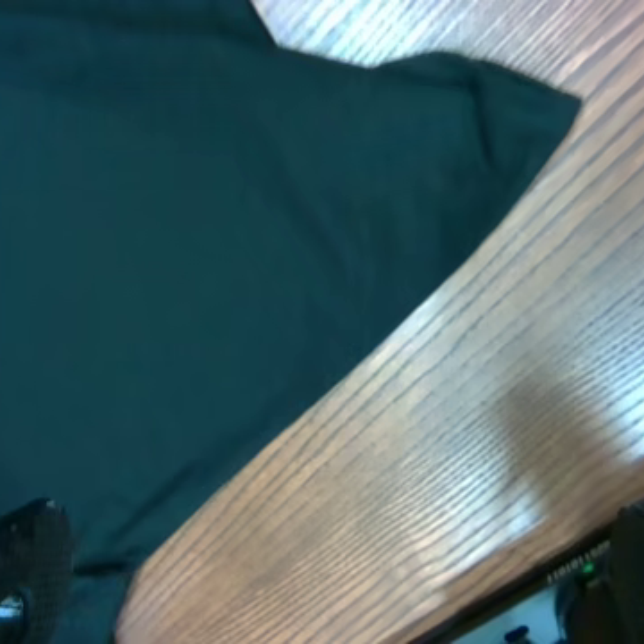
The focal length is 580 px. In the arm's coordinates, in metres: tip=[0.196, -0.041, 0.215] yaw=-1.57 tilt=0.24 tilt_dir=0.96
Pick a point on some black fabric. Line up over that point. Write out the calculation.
Black fabric: at (124, 211)
Where the gripper would land: (427, 266)
Gap right in the image ≈ -0.178 m
Gap up in the image ≈ 0.025 m
Image right, in the arm's axes = (cos(yaw), sin(yaw)) = (cos(-1.57), sin(-1.57)) = (0.001, -1.000)
Image up, in the arm's axes = (-sin(yaw), cos(yaw)) = (1.000, 0.001)
Move = gap right × image right + gap up × image up = -0.178 × (0.001, -1.000) + 0.025 × (1.000, 0.001) = (0.025, 0.178) m
Goal = tip + move = (0.196, -0.041) + (0.025, 0.178) = (0.221, 0.137) m
Distance to move = √(0.025² + 0.178²) = 0.180 m
Already lined up (within 0.02 m)? 0.180 ≥ 0.02, so no
